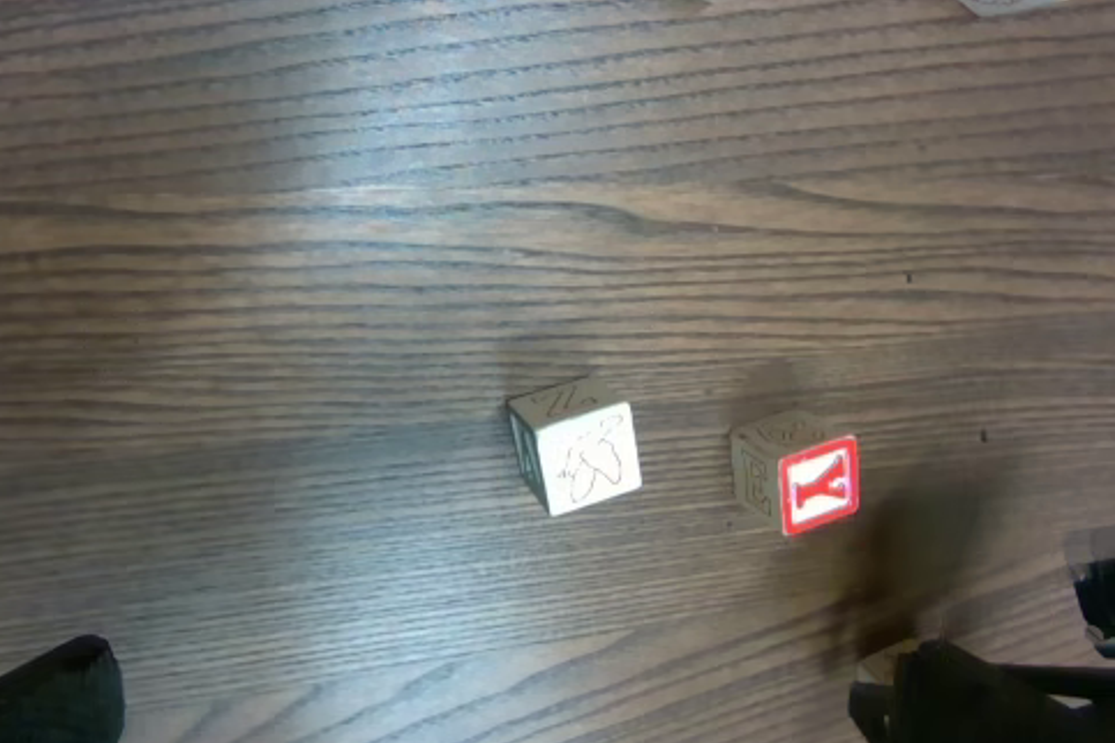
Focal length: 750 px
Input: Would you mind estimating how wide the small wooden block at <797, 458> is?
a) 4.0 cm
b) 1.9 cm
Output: a)
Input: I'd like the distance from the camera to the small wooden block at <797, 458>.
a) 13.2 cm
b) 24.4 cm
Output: b)
